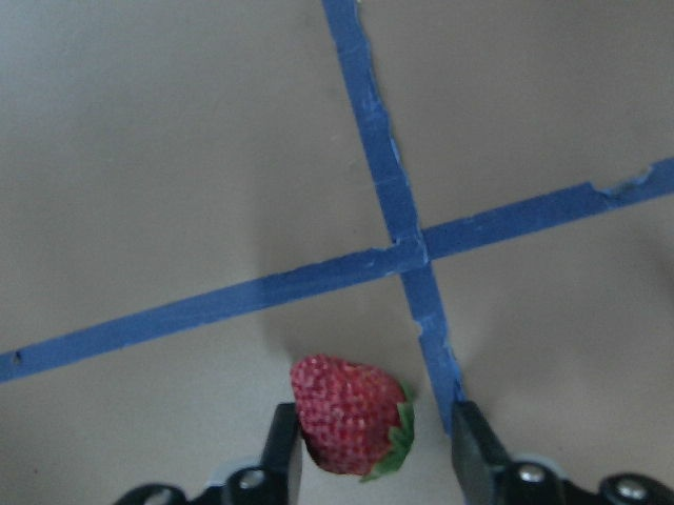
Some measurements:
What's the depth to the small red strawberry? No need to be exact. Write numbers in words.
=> five inches
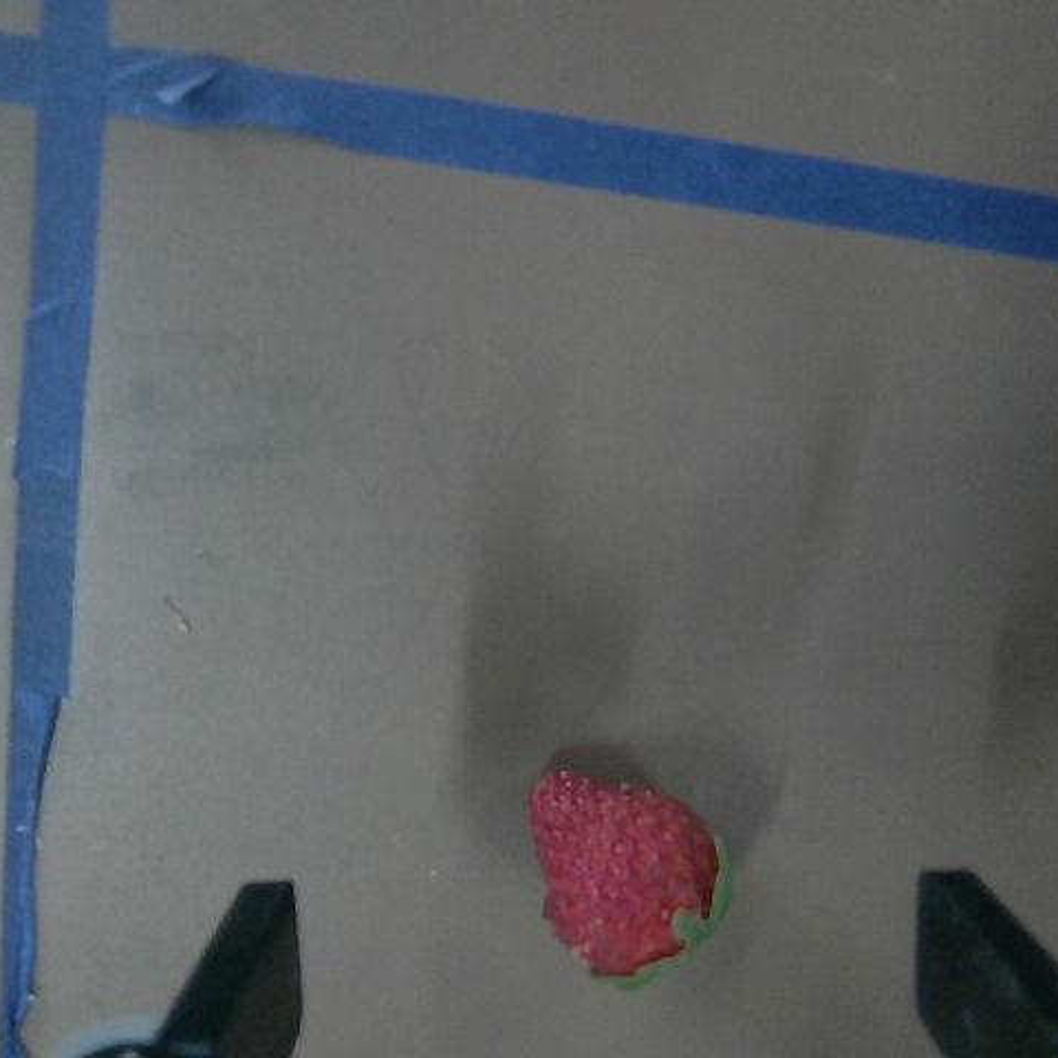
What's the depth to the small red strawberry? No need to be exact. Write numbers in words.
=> seven inches
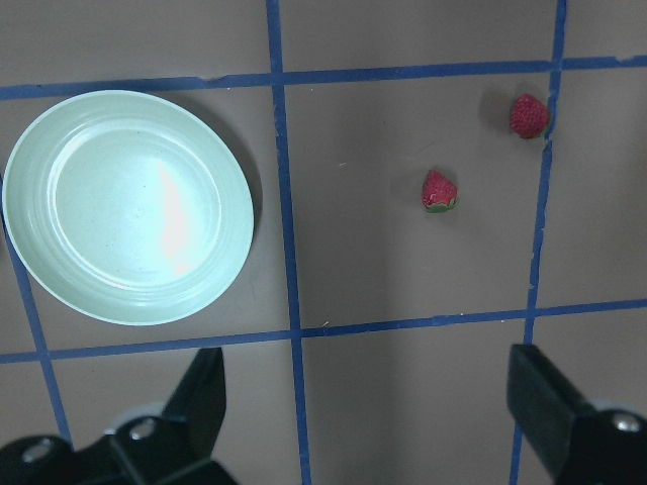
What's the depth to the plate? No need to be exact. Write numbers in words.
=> sixteen inches
